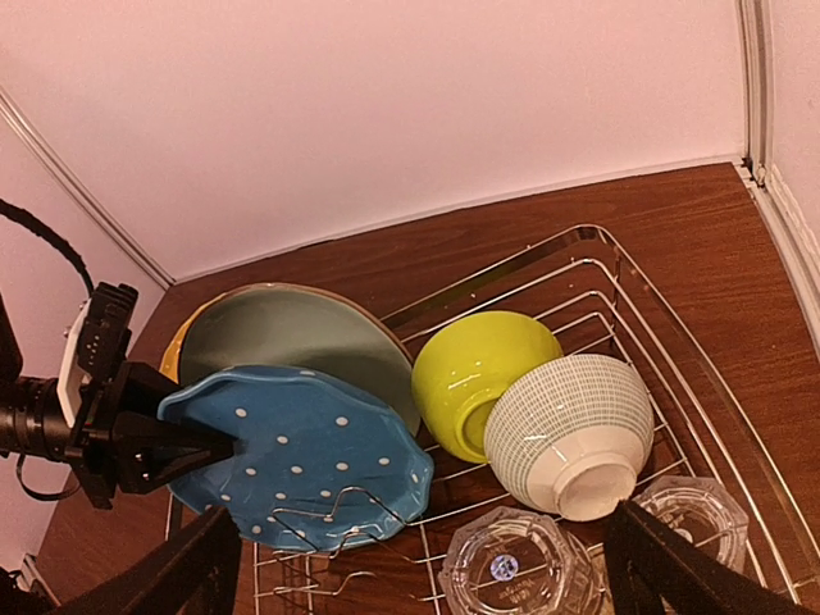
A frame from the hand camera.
**Question:** Trimming one side off the image so that the part of the dish rack at (573, 281) is cut out, which side goes, the right or left?
**Answer:** right

**Question:** After the wrist spins the camera 360 degrees about its viewing axis, where does the dish rack at (573, 281) appear, right or left?
**Answer:** right

